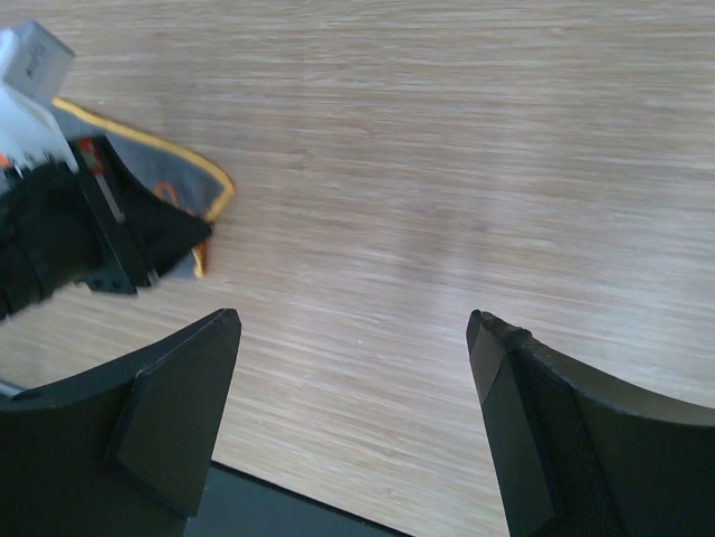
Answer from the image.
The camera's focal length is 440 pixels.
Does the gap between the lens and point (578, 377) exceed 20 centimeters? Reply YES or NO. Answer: NO
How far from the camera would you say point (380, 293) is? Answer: approximately 32.4 centimeters
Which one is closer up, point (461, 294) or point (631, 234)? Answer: point (631, 234)
